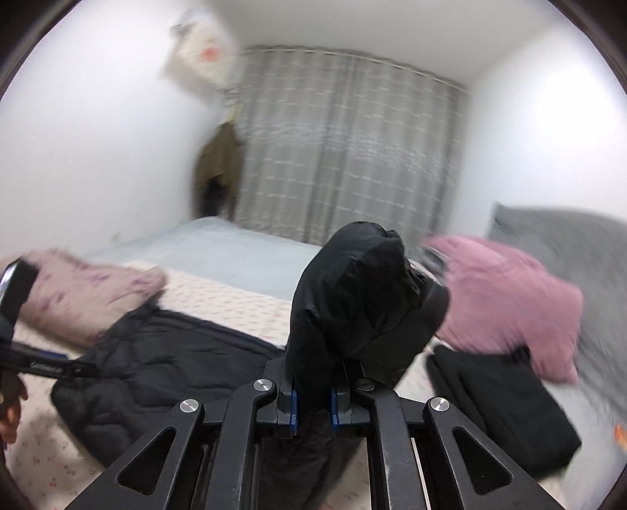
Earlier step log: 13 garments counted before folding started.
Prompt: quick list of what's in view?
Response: bed, black garments, pink cushions, grey curtain, hanging coat, gripper fingers

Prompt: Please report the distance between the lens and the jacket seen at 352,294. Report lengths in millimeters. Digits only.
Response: 77

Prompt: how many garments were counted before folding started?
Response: 13 garments

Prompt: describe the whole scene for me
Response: A bedroom seen from a gripper camera, with black clothing and pink cushion-like items on a bed with a floral sheet. The gripper is holding up part of a black puffy garment. Behind it are white walls, a grey curtain and something dark hanging on the left wall.

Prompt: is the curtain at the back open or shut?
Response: The curtain is drawn shut.

